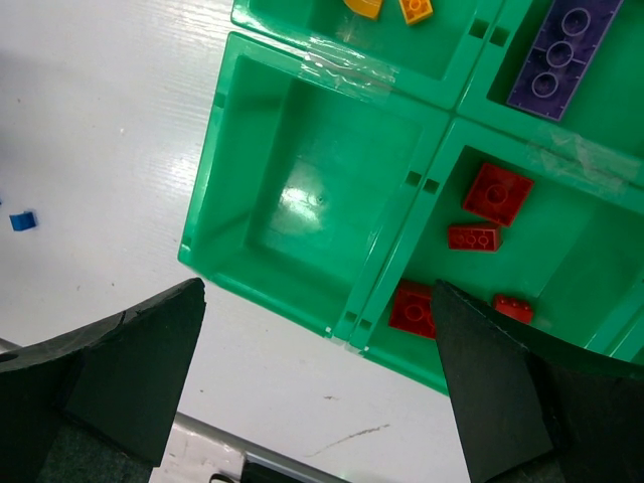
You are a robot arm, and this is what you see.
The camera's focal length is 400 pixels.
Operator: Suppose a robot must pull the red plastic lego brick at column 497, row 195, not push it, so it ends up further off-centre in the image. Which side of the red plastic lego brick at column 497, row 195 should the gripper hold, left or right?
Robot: right
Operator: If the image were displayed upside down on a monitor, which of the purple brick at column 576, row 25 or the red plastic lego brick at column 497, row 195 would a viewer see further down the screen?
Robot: the purple brick
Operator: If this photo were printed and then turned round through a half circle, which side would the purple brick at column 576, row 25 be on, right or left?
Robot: left
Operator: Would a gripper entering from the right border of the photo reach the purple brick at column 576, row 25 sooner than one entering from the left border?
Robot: yes
